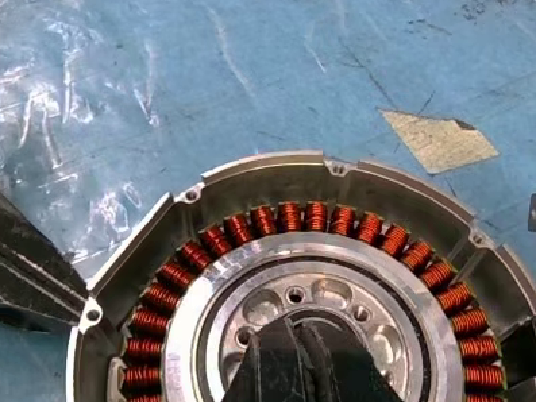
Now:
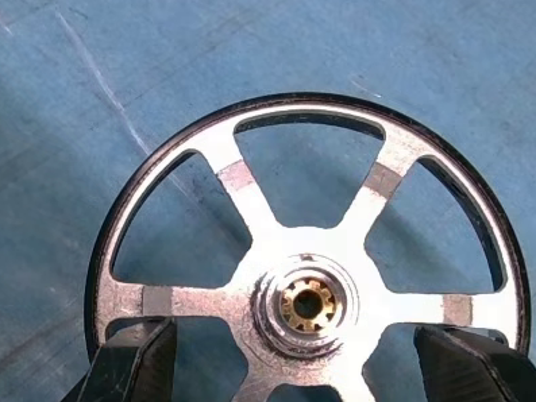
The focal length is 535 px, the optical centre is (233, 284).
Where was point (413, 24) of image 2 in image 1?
out of view
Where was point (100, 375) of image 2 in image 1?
on the gripper
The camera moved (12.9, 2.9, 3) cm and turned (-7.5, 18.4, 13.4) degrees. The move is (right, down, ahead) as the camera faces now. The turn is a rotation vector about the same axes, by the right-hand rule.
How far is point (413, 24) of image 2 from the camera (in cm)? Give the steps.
Match in image 1: out of view, so can't triangulate
Depth ≈ 17.4 cm
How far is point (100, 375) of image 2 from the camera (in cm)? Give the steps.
Match in image 1: it moves with the camera, so can't triangulate
Depth ≈ 7.4 cm
